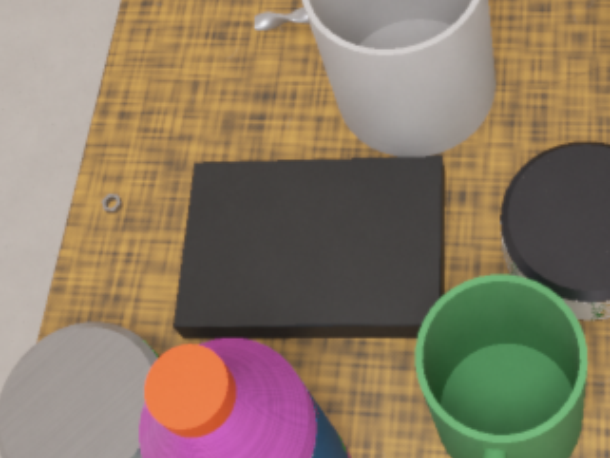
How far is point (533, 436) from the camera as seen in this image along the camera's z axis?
0.46 meters

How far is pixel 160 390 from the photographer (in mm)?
412

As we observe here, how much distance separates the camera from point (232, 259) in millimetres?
592

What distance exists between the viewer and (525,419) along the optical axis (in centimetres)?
54.9

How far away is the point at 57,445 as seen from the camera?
0.56 metres

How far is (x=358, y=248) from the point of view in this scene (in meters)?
0.58
